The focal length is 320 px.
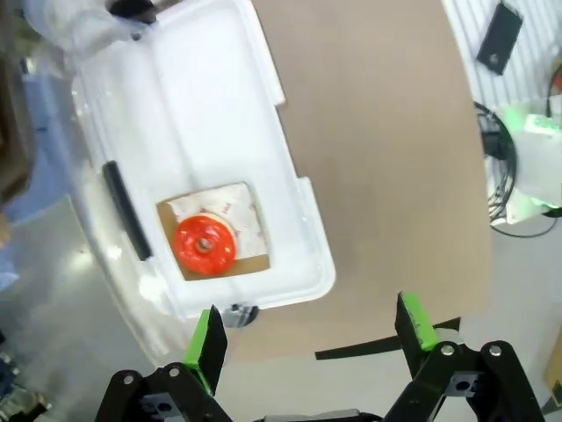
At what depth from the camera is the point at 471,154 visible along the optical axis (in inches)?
16.06

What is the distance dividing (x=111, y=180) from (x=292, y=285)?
11.93 inches

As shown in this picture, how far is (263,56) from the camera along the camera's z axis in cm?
37.5

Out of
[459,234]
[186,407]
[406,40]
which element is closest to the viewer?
[186,407]

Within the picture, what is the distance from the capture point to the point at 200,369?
4.33 inches

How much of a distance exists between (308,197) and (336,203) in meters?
0.04

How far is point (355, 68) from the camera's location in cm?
38.0

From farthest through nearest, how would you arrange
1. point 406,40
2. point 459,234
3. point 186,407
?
point 459,234, point 406,40, point 186,407

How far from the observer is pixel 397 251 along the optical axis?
458 mm

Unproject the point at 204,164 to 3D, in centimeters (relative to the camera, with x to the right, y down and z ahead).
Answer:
(-9.3, -7.0, 41.2)

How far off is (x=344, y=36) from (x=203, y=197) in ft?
0.94

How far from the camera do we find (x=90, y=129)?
394 millimetres

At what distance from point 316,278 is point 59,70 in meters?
0.50

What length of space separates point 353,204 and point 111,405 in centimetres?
39.7

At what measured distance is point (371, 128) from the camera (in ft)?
1.32

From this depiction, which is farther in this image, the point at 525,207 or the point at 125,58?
the point at 525,207

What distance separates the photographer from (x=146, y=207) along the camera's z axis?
1.405 ft

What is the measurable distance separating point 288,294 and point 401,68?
1.194 ft

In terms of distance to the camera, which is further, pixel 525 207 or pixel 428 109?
pixel 525 207

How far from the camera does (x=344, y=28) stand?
14.32 inches

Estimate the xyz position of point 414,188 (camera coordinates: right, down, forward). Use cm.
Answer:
(20.3, -4.2, 42.8)

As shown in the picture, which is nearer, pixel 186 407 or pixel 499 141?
pixel 186 407

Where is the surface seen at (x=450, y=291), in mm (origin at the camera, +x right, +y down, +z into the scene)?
(303, 126, 479)
